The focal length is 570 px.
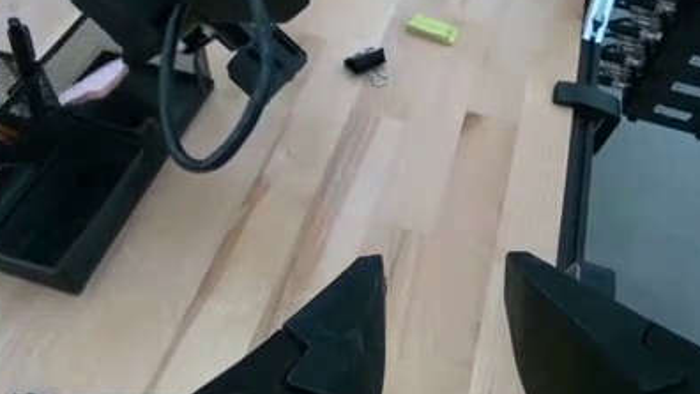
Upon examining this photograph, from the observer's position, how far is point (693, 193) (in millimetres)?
1495

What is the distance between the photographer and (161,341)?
372 millimetres

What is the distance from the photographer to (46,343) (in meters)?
0.369

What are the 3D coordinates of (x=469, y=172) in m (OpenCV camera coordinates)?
(0.096, -0.020, 0.455)

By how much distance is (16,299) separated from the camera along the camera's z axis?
38.5 cm

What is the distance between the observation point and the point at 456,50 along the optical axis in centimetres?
53.6

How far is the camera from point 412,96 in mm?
499

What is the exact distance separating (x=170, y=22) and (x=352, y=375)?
26.7 cm

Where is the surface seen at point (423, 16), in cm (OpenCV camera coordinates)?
(7.3, -17.9, 55.7)

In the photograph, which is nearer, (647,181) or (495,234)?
(495,234)

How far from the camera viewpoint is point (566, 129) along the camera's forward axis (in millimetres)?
484

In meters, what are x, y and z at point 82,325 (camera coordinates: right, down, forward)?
(-0.169, 0.081, 0.376)

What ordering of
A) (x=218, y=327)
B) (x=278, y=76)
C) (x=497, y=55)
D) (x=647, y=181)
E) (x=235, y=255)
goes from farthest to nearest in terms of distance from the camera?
1. (x=647, y=181)
2. (x=497, y=55)
3. (x=235, y=255)
4. (x=218, y=327)
5. (x=278, y=76)

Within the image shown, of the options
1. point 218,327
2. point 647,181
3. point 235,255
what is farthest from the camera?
point 647,181

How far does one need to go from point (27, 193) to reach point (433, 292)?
0.950ft

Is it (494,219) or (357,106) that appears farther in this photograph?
(357,106)

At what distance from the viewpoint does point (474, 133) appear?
47.7 cm

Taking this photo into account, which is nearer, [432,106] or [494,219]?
[494,219]

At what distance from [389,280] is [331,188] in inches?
3.45

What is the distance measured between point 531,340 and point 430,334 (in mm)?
296

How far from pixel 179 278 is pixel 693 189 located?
1.531 metres

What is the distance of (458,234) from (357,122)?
13.0 cm

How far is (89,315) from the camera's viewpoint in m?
0.380
